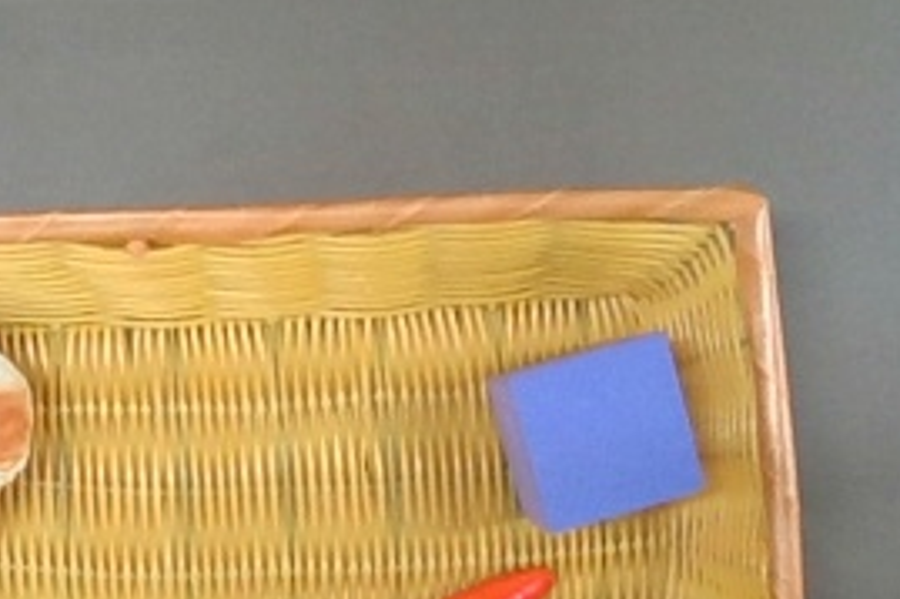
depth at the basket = 54 centimeters
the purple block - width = 7 centimeters
